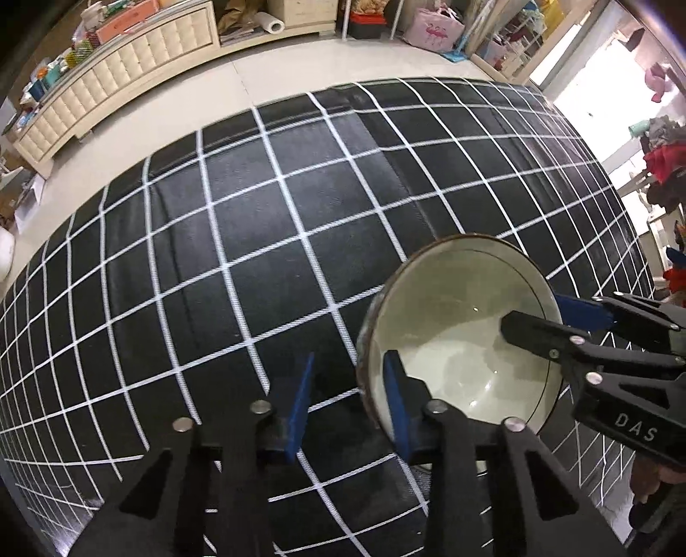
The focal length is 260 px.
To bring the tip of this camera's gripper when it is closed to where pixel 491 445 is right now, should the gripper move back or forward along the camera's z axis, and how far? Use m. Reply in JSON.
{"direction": "back", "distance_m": 0.068}

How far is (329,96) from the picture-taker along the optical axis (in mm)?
185

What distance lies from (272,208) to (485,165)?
17.7 cm

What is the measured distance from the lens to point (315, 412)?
13.0cm

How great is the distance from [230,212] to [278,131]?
7.7cm

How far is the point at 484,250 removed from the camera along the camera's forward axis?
4.27 inches

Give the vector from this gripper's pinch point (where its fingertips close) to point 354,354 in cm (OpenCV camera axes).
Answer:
(0.4, 0.1, 1.0)

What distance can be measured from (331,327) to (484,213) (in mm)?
139

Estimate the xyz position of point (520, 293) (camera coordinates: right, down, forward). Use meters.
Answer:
(0.089, 0.003, 0.113)

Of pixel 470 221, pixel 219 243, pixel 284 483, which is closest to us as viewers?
pixel 284 483

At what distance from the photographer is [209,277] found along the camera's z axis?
0.462ft

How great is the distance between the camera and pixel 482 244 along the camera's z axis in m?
0.106

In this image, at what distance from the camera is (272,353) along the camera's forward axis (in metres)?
0.135

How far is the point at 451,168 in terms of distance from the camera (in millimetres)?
179

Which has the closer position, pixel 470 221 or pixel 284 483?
pixel 284 483

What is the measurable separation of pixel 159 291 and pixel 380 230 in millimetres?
146

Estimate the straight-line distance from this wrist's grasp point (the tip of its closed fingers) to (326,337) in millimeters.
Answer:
17

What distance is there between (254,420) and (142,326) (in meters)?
0.119

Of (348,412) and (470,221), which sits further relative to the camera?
(470,221)

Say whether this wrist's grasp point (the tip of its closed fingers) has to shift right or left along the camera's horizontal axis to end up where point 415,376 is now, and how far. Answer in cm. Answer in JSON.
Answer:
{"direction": "right", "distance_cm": 3.7}

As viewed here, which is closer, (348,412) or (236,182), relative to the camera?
(348,412)

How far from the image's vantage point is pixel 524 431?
0.197 ft

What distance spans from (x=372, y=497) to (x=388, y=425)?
0.082 metres

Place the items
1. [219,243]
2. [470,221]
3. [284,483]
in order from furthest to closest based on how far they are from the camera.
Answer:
[470,221] → [219,243] → [284,483]

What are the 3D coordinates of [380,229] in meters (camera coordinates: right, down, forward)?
(0.021, -0.036, 0.159)

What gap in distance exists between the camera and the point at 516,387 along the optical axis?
11.1 cm

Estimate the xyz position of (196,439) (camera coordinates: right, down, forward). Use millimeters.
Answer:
(-46, 47, 61)
